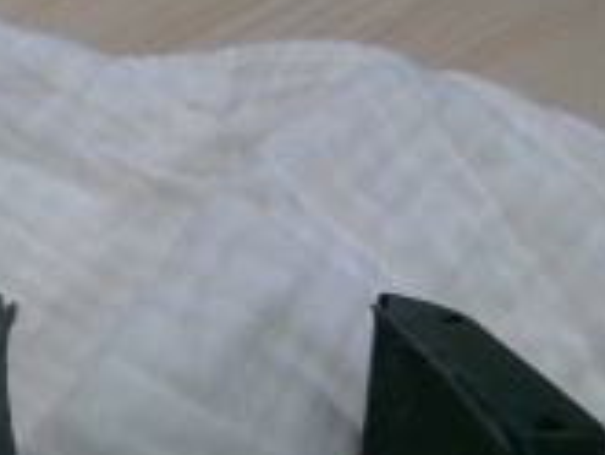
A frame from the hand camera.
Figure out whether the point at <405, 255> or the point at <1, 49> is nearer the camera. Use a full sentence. Between the point at <1, 49> and the point at <405, 255>, the one closer to the camera is the point at <405, 255>.
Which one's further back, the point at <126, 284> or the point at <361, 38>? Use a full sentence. Depth comparison of the point at <126, 284> and the point at <361, 38>: the farther is the point at <361, 38>.
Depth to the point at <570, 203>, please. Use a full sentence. The image puts the point at <570, 203> at a depth of 15.8 cm.
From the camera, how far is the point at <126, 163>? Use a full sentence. The z-distance from the camera to the point at <126, 163> is 17.7 cm.
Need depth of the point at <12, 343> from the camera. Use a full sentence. In camera coordinates, the point at <12, 343> has a depth of 14.3 cm.
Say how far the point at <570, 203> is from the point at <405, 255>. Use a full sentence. The vector from the point at <570, 203> to the point at <405, 255> has a length of 3.7 cm.
